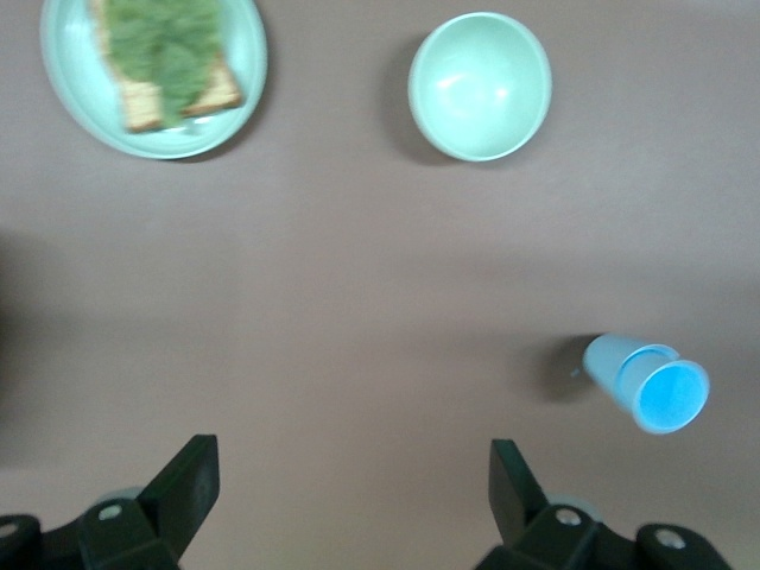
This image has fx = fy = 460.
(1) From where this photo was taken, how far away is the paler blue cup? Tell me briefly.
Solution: Approximately 482 mm.
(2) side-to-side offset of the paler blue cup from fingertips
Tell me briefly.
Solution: Looks like 302 mm to the right.
